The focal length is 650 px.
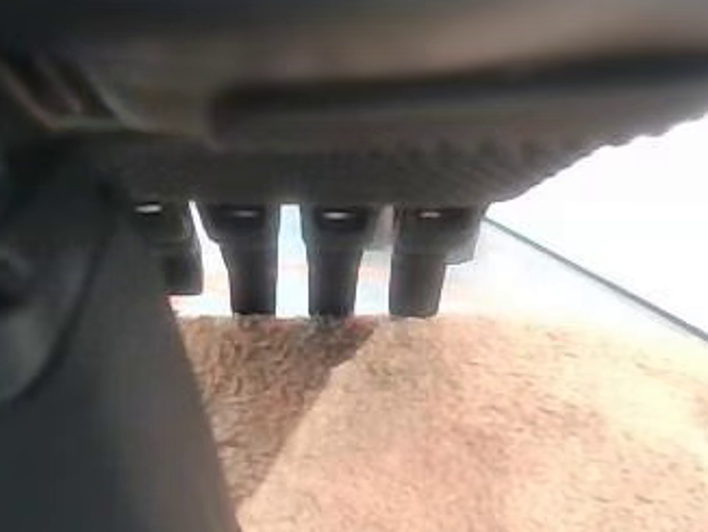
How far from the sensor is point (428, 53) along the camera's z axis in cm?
5.4

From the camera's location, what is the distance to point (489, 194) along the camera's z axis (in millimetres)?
84

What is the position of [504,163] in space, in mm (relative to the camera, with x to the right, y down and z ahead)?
(15, -10, 72)

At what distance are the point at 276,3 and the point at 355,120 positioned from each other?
13mm

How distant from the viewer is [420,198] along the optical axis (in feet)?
0.274

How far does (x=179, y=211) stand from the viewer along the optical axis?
0.113 m

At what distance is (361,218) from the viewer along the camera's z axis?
11.8 cm

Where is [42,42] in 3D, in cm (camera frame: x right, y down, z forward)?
(-2.3, -1.7, 5.0)

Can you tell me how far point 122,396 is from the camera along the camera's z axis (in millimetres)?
54

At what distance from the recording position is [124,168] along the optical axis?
0.210 ft

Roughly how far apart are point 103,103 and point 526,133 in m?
0.037

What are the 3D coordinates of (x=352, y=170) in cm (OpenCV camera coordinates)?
(0.0, -1.0, 7.3)

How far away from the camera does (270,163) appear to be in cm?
7.0

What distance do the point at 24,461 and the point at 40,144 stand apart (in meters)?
0.026

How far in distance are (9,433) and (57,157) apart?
0.076 feet

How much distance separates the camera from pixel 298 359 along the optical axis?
5.45 inches

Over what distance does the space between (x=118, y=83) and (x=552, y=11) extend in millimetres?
33
